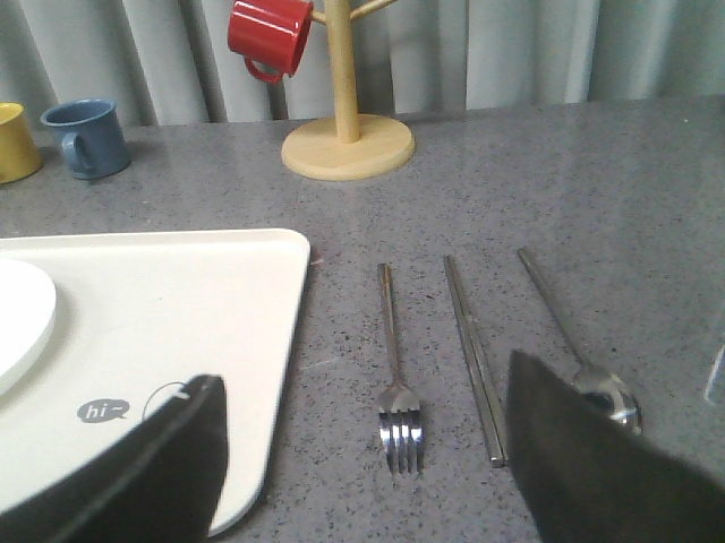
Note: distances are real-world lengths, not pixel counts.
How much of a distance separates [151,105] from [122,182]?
17.3 centimetres

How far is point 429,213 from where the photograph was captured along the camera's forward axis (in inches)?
19.98

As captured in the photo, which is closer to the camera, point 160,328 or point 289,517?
point 289,517

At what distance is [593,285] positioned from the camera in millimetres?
410

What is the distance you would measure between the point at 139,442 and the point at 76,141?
56.9 cm

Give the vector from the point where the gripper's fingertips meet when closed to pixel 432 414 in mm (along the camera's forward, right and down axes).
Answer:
(212, 40, 60)

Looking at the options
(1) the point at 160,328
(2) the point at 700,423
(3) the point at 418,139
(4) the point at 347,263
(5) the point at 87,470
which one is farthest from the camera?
(3) the point at 418,139

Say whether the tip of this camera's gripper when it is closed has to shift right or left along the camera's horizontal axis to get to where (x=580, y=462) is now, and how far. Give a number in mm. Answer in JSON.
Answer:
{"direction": "right", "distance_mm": 30}

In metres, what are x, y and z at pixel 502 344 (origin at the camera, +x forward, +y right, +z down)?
(0.368, 0.094, 0.057)

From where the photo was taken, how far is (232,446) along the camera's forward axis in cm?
31.9

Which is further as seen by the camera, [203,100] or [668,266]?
[203,100]

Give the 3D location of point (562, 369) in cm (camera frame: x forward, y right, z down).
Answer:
(34.8, 12.6, 6.9)

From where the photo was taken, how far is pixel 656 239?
448 mm

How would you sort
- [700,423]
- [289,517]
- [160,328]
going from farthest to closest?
1. [160,328]
2. [700,423]
3. [289,517]

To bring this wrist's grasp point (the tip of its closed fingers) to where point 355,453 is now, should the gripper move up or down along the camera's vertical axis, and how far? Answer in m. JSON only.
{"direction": "down", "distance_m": 0.076}

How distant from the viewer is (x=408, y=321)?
0.39m

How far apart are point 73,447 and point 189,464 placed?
0.28 metres

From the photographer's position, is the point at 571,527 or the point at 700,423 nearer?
the point at 571,527

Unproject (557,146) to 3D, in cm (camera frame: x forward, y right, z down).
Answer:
(59.5, 21.1, -11.9)

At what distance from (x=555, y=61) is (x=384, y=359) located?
0.48 m

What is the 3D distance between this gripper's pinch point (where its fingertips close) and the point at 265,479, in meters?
0.21

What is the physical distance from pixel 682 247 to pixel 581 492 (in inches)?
16.44

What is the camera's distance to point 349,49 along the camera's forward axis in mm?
556

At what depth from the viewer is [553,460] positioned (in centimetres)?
9.4

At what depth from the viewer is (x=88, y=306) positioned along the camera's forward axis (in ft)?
1.41

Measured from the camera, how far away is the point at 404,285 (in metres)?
0.42

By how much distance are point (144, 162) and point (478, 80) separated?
15.95 inches
